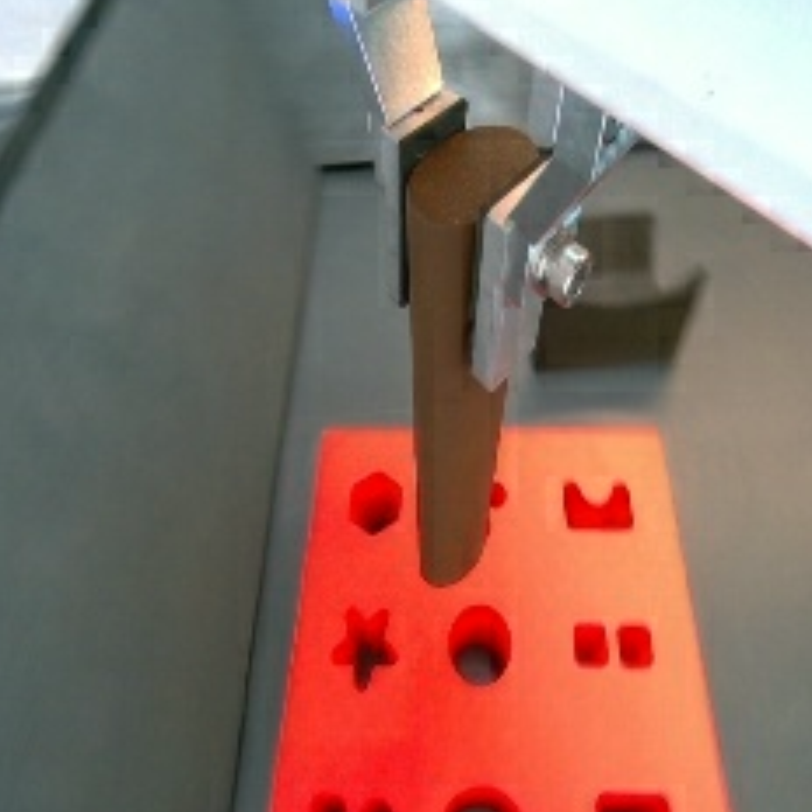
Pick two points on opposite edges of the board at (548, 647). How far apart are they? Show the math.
Physical size ≈ 22.7 cm
Opposite edges: (295, 647), (698, 647)
Size in pixels = 698 - 295 = 403 px
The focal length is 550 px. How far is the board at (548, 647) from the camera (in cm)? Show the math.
Depth = focal length * physical size / size in pixels = 550 * 22.7 / 403 = 31.0 cm
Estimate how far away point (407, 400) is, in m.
0.455
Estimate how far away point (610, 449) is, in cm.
36.3
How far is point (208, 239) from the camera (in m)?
0.443
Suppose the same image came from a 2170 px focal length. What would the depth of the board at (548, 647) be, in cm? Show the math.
Depth = focal length * physical size / size in pixels = 2170 * 22.7 / 403 = 122.2 cm
